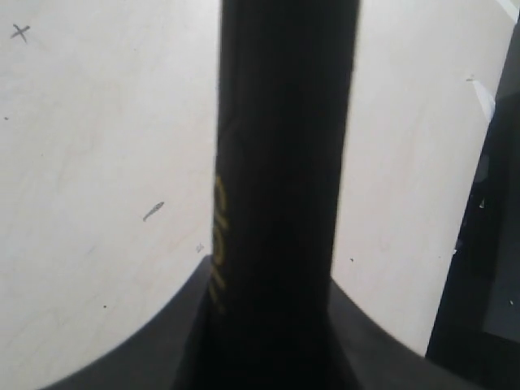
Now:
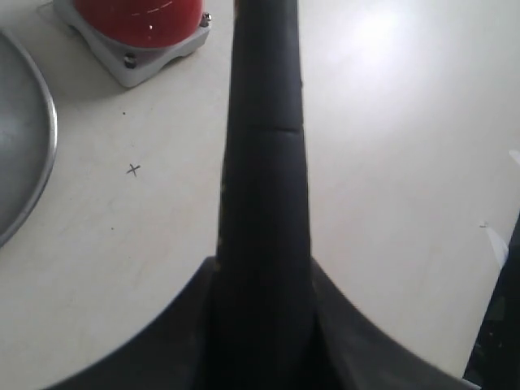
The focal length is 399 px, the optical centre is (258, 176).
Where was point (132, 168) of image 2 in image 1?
[19, 30]
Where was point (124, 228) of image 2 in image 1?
[24, 116]
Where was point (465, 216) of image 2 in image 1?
[451, 69]
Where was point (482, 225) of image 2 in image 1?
[467, 78]
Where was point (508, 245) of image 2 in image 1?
[494, 98]
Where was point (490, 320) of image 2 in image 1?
[478, 180]
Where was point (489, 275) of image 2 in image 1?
[476, 133]
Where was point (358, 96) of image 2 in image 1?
out of view
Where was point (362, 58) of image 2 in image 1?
out of view
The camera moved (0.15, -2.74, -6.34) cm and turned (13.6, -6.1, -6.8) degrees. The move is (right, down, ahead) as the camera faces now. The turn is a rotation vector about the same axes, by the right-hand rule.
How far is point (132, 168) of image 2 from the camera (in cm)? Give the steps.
Same point in image 1: (19, 30)
Lens distortion: small
Without the rotation = (19, 30) rotated by (-13.6, 6.1, 6.8) degrees = (97, 114)
Parallax in y = 114 - 168 = -54 px
Pixels from centre = 114 - 176 = -62 px
Depth = (focal length × move down - pixels from centre × move ahead) / parallax = (399 × (-2.74) - (-62) × (-6.34)) / (-54) = (-1093.26 - 393.08) / (-54) = -1486.34 / (-54) = 27.5 cm
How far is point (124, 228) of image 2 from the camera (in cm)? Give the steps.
Same point in image 1: (24, 116)
Lens distortion: small
Without the rotation = (24, 116) rotated by (-13.6, 6.1, 6.8) degrees = (83, 189)
Parallax in x = 83 - 124 = -41 px
Pixels from centre = 83 - 258 = -175 px
Depth = (focal length × move right - pixels from centre × move ahead) / parallax = (399 × 0.15 - (-175) × (-6.34)) / (-41) = (59.85 - 1109.5) / (-41) = -1049.65 / (-41) = 25.6 cm
